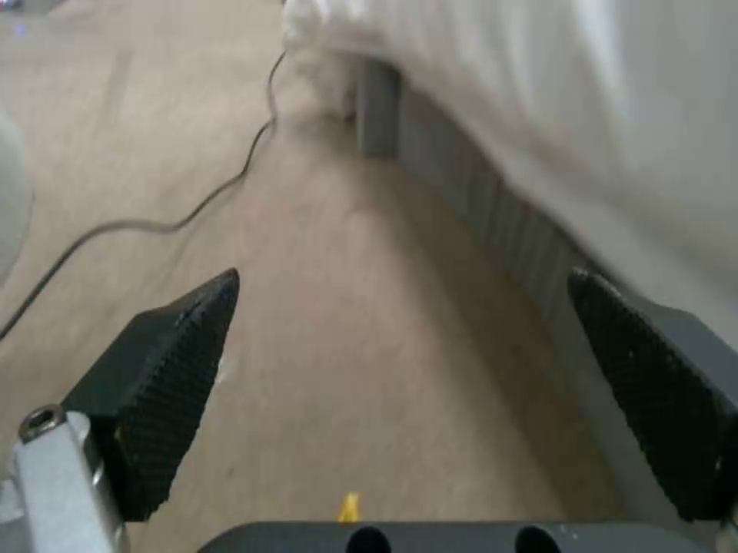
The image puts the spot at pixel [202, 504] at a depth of 0.396 m.
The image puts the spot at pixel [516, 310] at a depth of 0.599 m.
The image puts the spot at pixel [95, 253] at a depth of 0.612 m.
